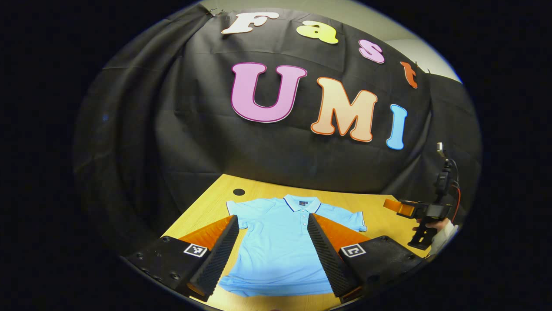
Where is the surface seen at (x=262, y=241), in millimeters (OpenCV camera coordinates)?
(-39, 283, 335)

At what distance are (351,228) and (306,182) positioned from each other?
0.339 m

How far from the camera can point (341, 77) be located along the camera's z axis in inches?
19.23

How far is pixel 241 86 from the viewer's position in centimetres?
52.9

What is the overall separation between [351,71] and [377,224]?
2.562ft

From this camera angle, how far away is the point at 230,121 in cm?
59.2

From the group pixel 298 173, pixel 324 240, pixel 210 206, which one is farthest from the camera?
pixel 298 173

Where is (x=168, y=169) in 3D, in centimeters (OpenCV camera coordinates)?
(-60.9, 8.4, 61.6)

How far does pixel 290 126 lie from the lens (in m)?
0.582

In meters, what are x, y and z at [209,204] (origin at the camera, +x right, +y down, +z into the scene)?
(-0.252, 0.206, 0.452)

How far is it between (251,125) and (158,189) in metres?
0.699

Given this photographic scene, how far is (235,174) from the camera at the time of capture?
68.9 centimetres

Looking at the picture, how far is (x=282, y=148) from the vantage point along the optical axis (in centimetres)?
62.2

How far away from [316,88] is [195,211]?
0.721m

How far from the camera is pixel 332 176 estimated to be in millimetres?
644

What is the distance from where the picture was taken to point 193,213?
37.7 centimetres

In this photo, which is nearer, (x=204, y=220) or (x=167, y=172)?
(x=204, y=220)

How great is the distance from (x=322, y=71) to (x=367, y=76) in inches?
9.55

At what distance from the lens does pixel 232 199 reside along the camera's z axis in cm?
51.4

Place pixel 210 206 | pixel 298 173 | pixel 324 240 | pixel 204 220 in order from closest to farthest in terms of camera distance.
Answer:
1. pixel 324 240
2. pixel 204 220
3. pixel 210 206
4. pixel 298 173

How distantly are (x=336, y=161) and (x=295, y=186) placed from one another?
0.811 ft

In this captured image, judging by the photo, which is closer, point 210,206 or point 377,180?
point 210,206
